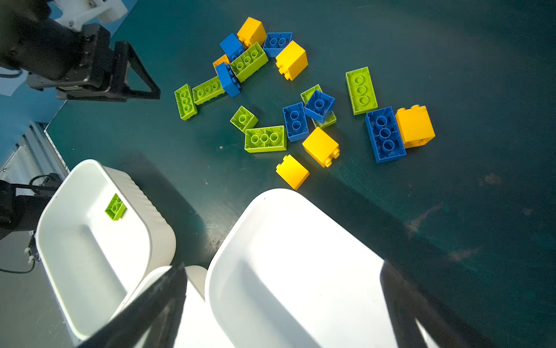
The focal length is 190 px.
true distance the spot at pixel [314, 295] to the spot at pixel [355, 124]: 8.9 inches
direct distance the spot at pixel [296, 272]–the spot at pixel [118, 282]: 12.3 inches
relative depth the spot at pixel [118, 282] wrt the spot at pixel [296, 272]: 2.9 inches
farther of the spot at pixel [417, 176] and the spot at pixel [355, 124]: the spot at pixel [355, 124]
